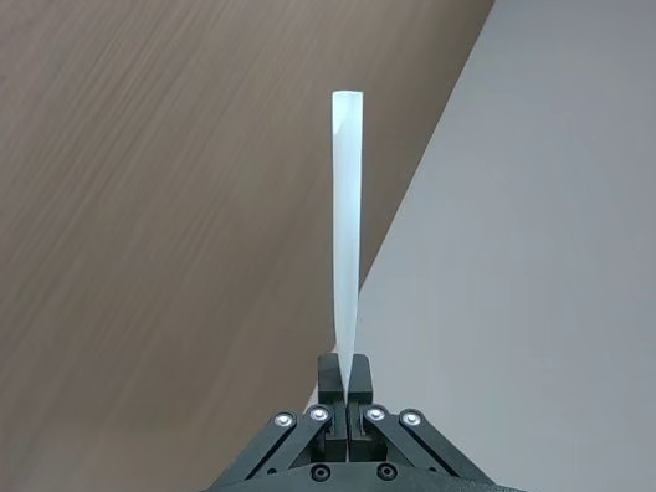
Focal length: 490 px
Looking at the spot at (x=322, y=473) and the spot at (x=290, y=169), the one further back is the spot at (x=290, y=169).
Of the spot at (x=265, y=61) and the spot at (x=111, y=172), the one farther from the camera is the spot at (x=265, y=61).
The z-distance from the camera to the spot at (x=111, y=106) is 31.3 cm.
The spot at (x=341, y=81) sits 52.4 cm from the camera.
The direct distance between the spot at (x=111, y=106) and the spot at (x=266, y=196) works out to 19.9 cm.
The distance from the camera to the spot at (x=266, y=196) is 49.2 cm.
